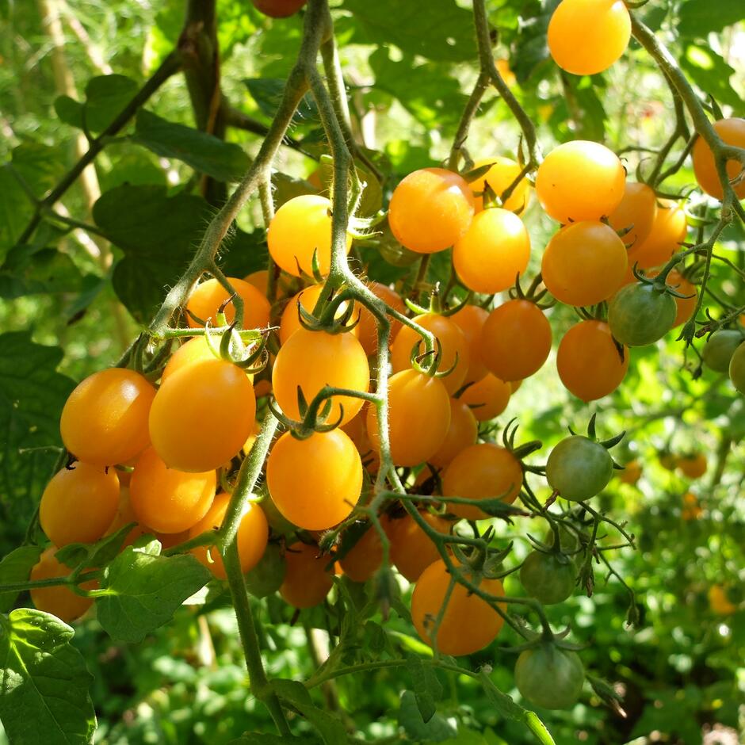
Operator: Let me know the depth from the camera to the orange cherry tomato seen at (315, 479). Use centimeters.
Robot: 27 cm
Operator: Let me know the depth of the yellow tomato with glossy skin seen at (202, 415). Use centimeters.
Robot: 26 cm
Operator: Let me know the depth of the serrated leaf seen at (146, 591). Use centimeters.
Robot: 28 cm
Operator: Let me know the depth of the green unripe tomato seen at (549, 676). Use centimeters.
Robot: 26 cm
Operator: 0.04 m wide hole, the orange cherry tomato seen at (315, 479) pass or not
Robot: yes
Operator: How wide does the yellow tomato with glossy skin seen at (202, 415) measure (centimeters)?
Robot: 2 cm
